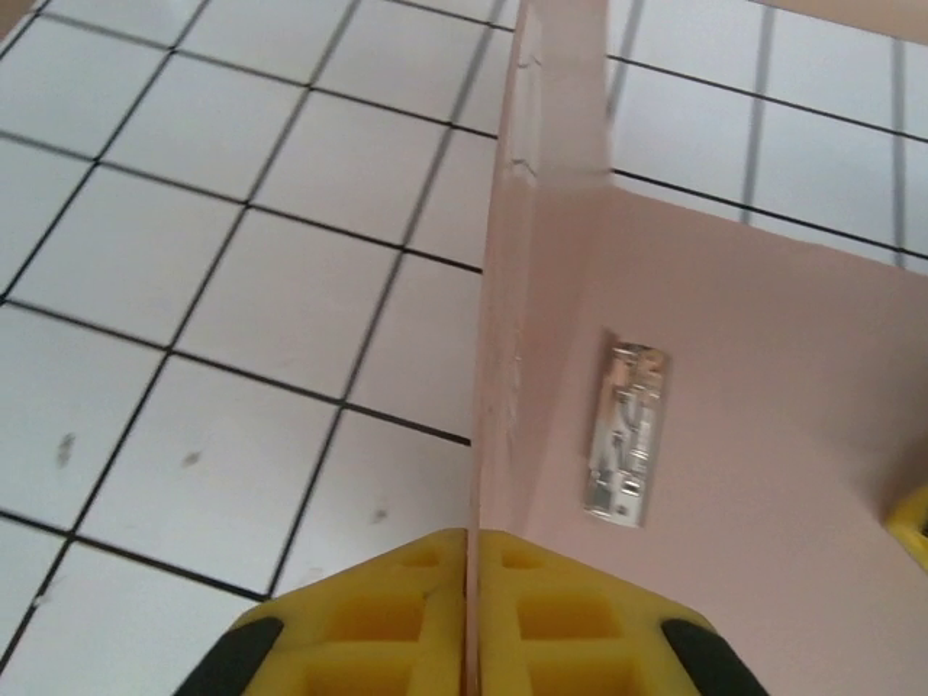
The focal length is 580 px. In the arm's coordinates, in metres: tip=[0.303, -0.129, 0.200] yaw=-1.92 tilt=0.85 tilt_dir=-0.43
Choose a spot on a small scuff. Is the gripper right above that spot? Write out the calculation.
Small scuff: pixel (65, 445)
Where the gripper would land: (426, 577)
Error right in the image ≈ -0.184 m
Error up in the image ≈ 0.061 m
Image right, in the arm's axes = (cos(yaw), sin(yaw)) = (cos(-1.92), sin(-1.92)) = (-0.342, -0.940)
Image up, in the arm's axes = (-sin(yaw), cos(yaw)) = (0.940, -0.342)
Move = error right × image right + error up × image up = -0.184 × (-0.342, -0.940) + 0.061 × (0.940, -0.342) = (0.120, 0.152) m
New position = tip + move = (0.303, -0.129) + (0.120, 0.152) = (0.423, 0.023) m
Length of the move = √(0.120² + 0.152²) = 0.194 m
Lined up (within 0.02 m)? 0.194 ≥ 0.02, so no
